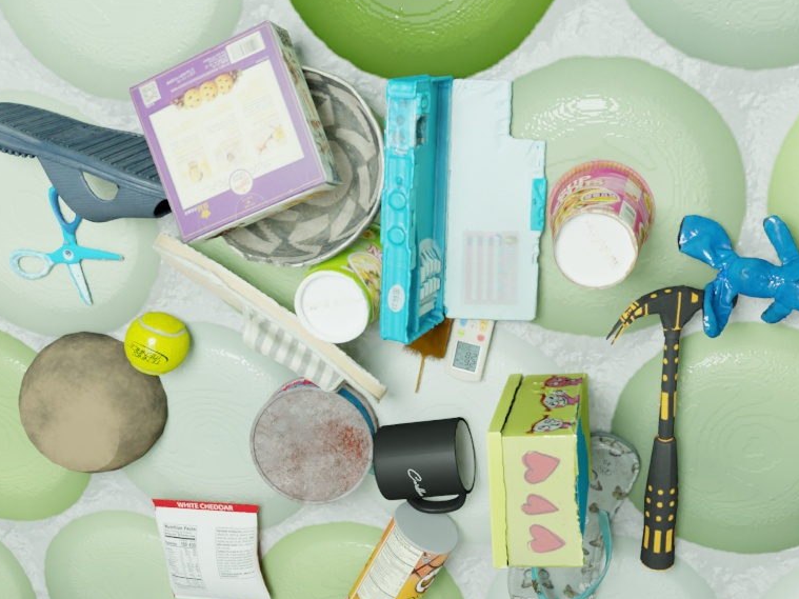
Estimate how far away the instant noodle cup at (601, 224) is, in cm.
83.8
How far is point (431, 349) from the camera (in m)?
0.957
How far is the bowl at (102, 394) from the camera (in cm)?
106.2
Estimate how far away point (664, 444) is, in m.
0.920
